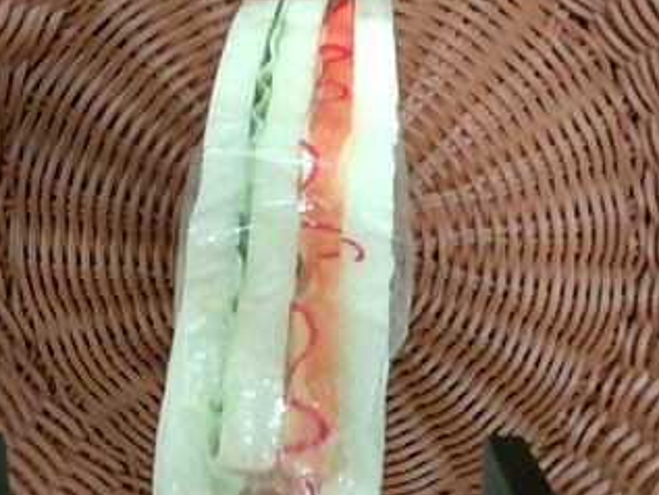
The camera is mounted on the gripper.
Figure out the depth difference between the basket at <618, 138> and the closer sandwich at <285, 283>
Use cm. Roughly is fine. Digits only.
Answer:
8
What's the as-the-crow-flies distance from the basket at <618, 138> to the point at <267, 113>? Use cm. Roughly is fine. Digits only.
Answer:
12
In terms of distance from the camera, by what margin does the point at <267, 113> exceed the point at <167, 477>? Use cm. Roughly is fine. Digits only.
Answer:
4
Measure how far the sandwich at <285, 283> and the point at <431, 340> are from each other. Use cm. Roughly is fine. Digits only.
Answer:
10
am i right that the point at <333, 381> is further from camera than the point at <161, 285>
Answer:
nope
